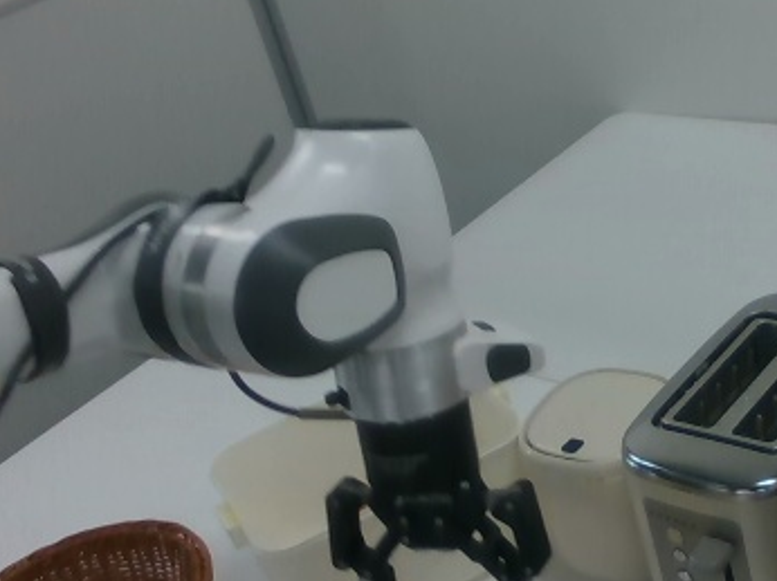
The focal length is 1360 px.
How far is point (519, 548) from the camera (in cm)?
87.7
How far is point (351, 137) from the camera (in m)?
0.77
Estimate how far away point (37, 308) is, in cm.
73.6
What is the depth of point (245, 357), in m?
0.74
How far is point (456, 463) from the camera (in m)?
0.86
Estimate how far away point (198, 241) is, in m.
0.75
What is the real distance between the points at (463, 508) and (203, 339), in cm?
21.4
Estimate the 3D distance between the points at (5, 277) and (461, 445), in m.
0.28
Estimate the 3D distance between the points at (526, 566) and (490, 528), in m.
0.04
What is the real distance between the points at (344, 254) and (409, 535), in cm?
23.6
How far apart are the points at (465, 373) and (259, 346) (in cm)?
15.2
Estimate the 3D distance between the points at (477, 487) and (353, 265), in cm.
19.7
